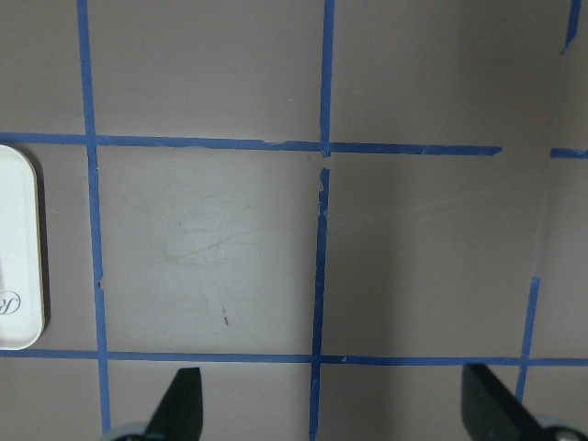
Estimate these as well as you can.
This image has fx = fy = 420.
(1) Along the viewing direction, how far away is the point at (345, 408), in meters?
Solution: 0.498 meters
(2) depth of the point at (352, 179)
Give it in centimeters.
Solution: 44.6 centimeters
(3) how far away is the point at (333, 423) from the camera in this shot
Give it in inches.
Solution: 19.7 inches
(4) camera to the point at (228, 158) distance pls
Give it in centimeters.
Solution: 43.9 centimeters
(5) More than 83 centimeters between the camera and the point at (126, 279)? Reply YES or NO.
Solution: NO
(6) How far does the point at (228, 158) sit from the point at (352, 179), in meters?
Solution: 0.131 meters
